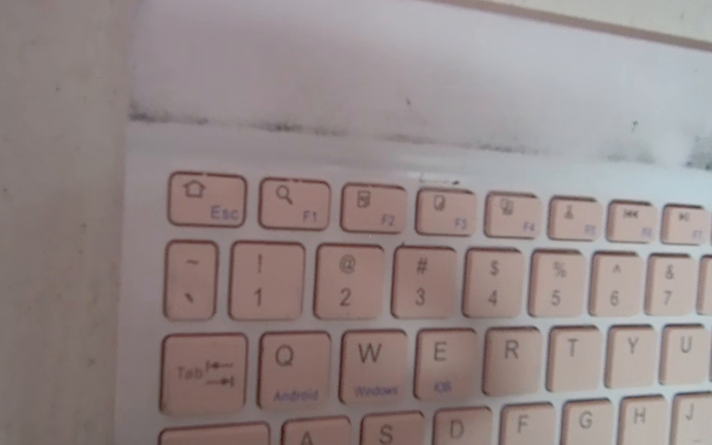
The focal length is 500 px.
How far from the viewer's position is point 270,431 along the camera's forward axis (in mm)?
102

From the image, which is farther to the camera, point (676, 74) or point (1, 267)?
point (676, 74)

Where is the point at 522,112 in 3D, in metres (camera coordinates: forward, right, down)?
(0.117, 0.039, -0.024)

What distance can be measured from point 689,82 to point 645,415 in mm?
81

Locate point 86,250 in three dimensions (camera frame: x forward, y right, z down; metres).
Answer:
(0.094, -0.051, 0.005)

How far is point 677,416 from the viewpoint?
13.1 cm

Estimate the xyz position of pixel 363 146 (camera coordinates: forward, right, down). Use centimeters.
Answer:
(10.5, 0.2, -1.5)

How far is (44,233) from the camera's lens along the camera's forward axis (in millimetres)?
92

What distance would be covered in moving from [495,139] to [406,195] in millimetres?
25

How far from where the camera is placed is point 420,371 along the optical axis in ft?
0.360

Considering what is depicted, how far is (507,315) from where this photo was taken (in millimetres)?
115

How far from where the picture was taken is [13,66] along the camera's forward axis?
8.8 cm

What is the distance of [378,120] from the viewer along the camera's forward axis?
10.7cm

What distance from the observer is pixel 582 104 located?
0.122 m

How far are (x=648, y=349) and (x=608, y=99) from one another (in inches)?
2.33

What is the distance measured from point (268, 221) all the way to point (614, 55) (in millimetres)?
93

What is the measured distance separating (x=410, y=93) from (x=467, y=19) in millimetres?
21

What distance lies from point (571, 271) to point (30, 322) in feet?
0.376

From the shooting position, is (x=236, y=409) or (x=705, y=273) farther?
(x=705, y=273)

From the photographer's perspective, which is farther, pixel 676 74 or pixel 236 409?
pixel 676 74

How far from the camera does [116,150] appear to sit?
94 millimetres
